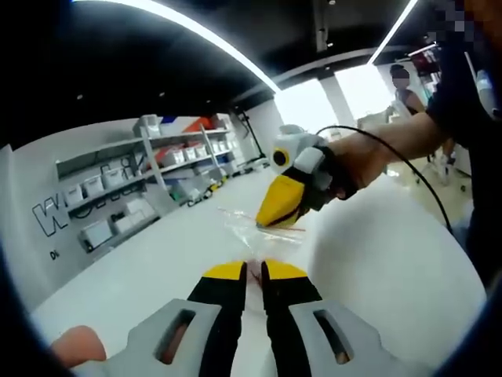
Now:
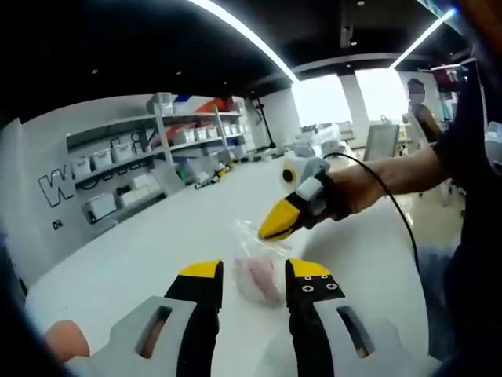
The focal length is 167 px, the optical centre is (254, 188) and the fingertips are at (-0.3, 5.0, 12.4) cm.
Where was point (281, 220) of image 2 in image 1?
[284, 199]
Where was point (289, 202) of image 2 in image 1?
[289, 176]
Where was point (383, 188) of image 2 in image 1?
[390, 151]
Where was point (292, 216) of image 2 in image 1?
[297, 192]
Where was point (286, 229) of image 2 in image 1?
[293, 211]
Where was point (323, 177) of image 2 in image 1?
[322, 148]
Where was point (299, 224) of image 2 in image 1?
[305, 203]
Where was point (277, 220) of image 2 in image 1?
[277, 201]
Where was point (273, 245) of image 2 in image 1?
[280, 232]
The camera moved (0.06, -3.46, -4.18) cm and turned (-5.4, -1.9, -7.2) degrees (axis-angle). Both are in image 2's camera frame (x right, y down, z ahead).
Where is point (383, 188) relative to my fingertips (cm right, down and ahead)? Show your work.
Same point in image 1: (390, 151)
Lens distortion: too large to triangulate
Depth by eye ≈ 17.9 cm
Right of the camera ≈ 17.8 cm
Down from the camera ≈ 0.0 cm
Offset = (right, down, depth) - fingertips = (17.8, 0.0, 17.9) - (-0.3, 5.0, 12.4) = (18.1, -5.0, 5.5) cm
Would the fingertips close on that exact spot? no
